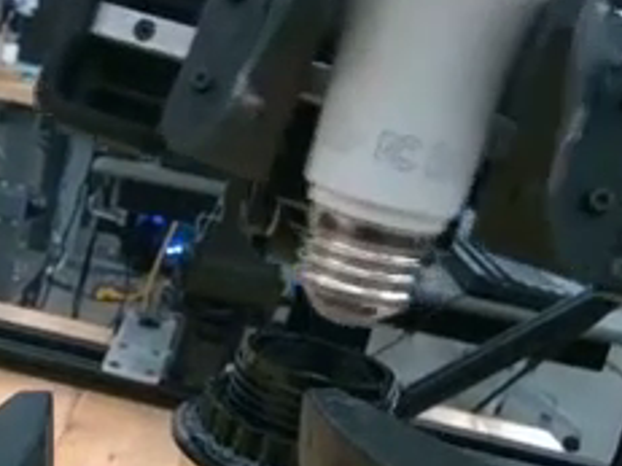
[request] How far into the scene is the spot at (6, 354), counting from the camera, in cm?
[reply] 69.2 cm
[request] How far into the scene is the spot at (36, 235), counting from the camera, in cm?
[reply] 254.6 cm
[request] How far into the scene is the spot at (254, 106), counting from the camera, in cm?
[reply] 19.2 cm
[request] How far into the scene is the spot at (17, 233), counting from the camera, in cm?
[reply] 239.2 cm
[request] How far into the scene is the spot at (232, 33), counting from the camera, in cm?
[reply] 19.2 cm
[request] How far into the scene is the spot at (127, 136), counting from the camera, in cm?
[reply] 25.7 cm
